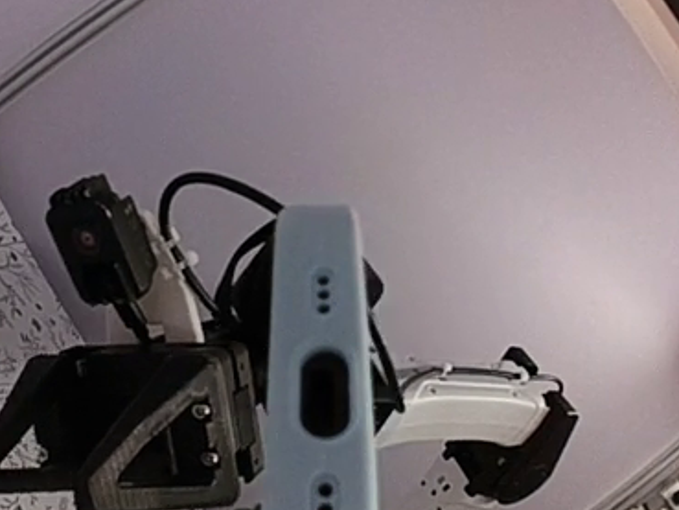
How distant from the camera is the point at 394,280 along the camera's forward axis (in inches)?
33.34

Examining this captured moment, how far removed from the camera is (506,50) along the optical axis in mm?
856

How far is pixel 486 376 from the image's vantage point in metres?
0.483

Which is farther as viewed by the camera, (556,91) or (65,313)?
(556,91)

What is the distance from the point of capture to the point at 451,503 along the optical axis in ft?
1.845

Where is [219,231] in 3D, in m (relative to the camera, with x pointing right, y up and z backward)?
(-0.161, 0.032, -0.833)

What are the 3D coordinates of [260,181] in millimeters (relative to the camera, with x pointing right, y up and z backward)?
(-107, 99, -838)

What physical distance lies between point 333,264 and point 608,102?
0.906 m

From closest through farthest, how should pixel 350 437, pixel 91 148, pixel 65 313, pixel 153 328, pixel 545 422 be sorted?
pixel 350 437
pixel 153 328
pixel 545 422
pixel 65 313
pixel 91 148

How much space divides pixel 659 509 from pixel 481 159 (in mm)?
614

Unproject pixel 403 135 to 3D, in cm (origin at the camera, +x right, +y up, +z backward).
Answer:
(8.9, 16.4, -85.0)

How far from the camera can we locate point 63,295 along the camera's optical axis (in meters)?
0.802

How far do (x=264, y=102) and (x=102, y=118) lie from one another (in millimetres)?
232

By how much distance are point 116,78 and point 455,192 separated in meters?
0.504

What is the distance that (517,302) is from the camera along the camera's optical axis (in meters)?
0.859

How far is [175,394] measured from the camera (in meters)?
0.224

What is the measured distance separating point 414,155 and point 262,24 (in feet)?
0.929

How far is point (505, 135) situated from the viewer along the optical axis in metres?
0.857

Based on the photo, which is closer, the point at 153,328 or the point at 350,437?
the point at 350,437

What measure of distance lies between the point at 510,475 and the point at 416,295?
36.0 centimetres

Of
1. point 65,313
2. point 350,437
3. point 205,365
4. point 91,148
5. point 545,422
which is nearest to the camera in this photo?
point 350,437

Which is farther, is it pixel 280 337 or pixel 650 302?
pixel 650 302

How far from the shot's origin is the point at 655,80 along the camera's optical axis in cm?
86.3
